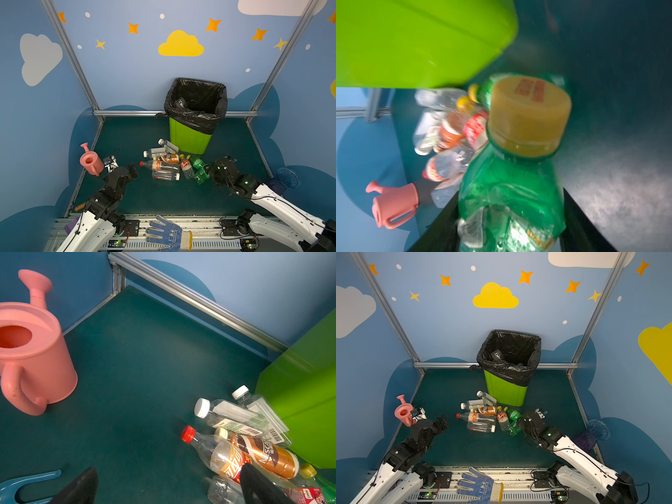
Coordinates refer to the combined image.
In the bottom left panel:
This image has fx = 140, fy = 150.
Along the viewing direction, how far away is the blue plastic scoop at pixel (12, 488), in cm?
The depth of the blue plastic scoop at pixel (12, 488) is 17.6 centimeters.

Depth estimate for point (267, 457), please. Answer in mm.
In camera coordinates, point (267, 457) has a depth of 265 millimeters.

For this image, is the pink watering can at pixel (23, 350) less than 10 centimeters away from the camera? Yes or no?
no

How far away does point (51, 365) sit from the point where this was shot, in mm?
In camera coordinates, point (51, 365) has a depth of 201 millimeters.

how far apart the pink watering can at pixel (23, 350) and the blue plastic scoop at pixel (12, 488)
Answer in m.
The pink watering can at pixel (23, 350) and the blue plastic scoop at pixel (12, 488) sit about 0.173 meters from each other.

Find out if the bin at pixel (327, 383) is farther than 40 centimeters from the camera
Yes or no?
no

